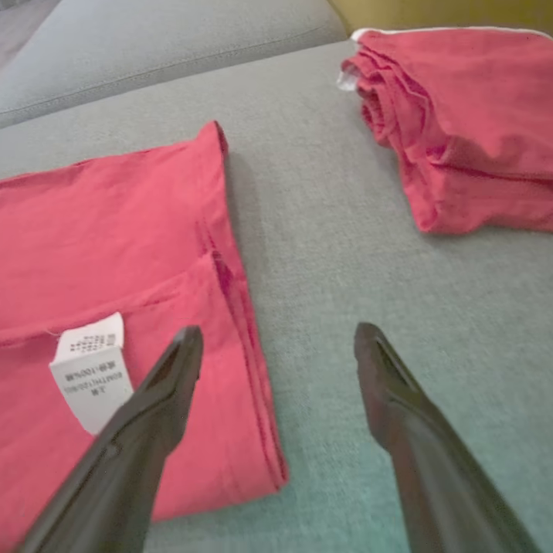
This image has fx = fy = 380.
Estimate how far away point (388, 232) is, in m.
0.191
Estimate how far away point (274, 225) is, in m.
0.204
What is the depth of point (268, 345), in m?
0.166
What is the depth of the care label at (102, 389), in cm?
14.4
